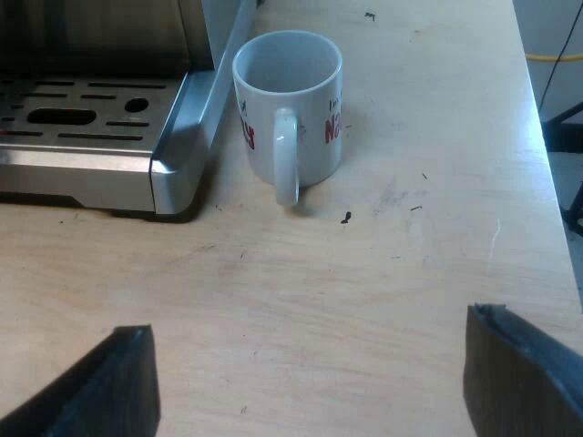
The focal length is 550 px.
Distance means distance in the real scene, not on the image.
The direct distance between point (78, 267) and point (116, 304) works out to 4.8 cm.
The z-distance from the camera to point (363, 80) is 55.2 cm.
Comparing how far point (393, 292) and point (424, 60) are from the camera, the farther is point (424, 60).
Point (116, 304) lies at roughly 39.5 cm from the camera.
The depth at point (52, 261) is 42.1 cm.
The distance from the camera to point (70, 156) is 41.4 cm.
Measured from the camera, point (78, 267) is 41.7 cm away.
